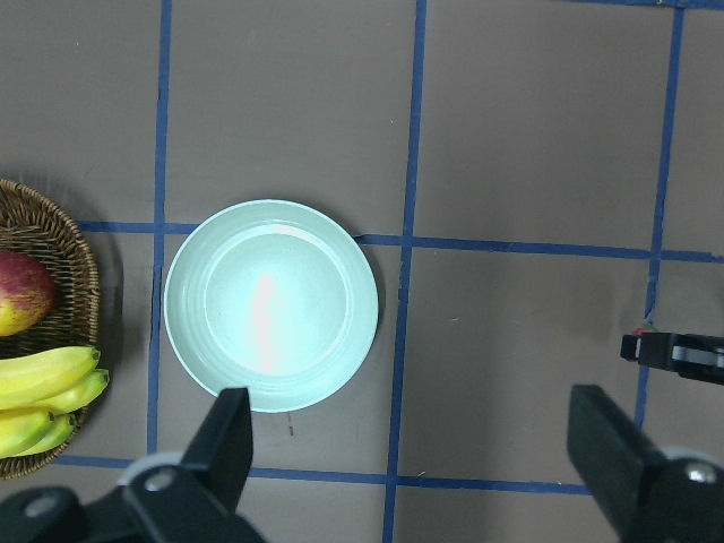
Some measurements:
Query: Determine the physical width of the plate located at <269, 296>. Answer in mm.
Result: Roughly 198 millimetres.
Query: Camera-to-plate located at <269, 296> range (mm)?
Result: Roughly 509 millimetres.
